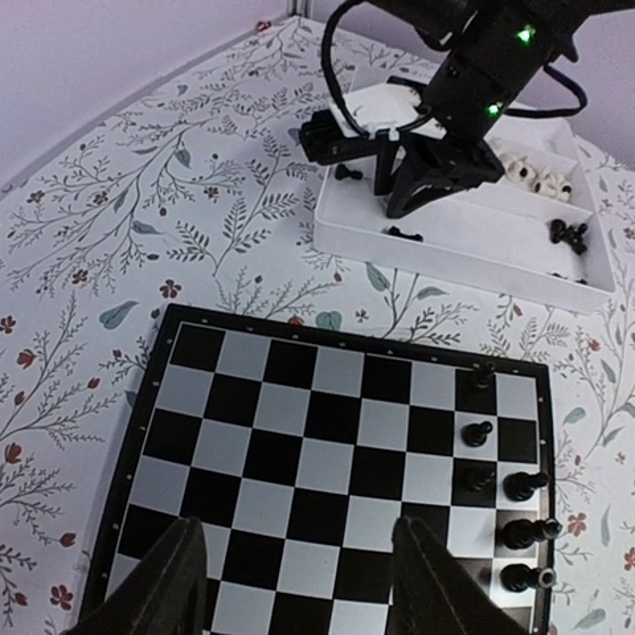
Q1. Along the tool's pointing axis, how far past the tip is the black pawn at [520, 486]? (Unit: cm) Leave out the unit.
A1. 11.2

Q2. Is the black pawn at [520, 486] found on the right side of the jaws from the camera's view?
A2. Yes.

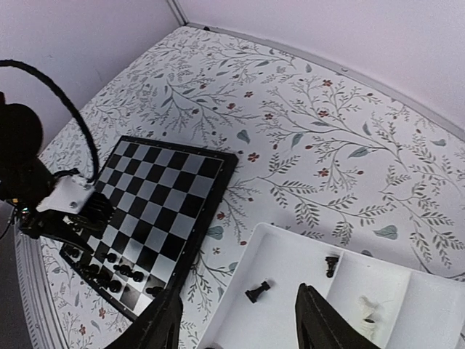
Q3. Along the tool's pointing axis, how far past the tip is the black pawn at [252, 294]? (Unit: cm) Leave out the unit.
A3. 11.5

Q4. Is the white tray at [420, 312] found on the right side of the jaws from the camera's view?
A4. Yes.

